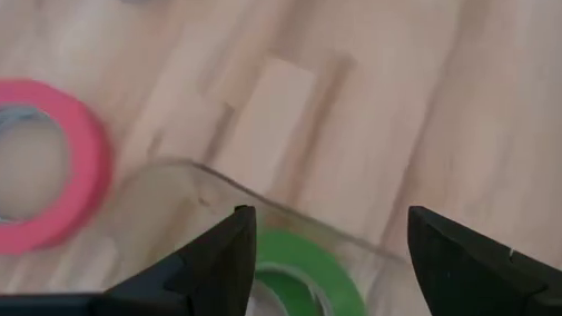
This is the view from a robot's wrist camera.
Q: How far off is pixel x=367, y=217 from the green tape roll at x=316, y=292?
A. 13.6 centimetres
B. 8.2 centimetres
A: B
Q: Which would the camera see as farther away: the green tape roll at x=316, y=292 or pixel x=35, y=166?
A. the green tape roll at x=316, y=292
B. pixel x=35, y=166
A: B
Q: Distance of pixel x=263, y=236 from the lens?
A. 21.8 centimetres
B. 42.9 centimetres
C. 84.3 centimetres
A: A
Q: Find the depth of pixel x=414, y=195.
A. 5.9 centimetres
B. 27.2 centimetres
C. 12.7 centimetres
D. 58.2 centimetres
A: B
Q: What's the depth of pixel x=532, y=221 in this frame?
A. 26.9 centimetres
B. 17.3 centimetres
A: A
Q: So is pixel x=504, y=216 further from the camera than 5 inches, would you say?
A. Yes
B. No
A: A
